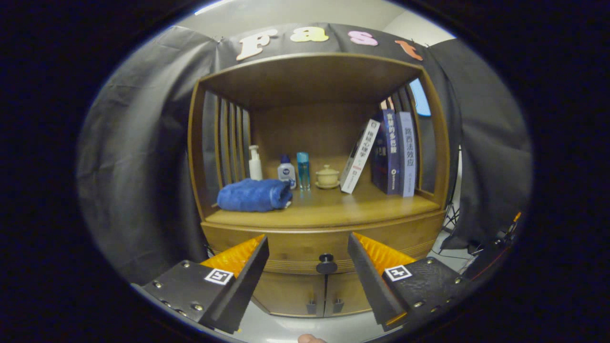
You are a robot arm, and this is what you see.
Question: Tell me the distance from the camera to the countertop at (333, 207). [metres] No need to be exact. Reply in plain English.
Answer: Approximately 0.34 m.

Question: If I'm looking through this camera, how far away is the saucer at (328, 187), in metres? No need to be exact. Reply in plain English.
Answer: Maybe 0.51 m.

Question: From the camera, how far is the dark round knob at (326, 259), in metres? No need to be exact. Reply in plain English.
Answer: Somewhere near 0.25 m.

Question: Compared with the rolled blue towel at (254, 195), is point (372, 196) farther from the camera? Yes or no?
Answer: Yes

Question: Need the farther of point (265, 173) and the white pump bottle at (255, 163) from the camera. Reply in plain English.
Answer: My answer is point (265, 173).

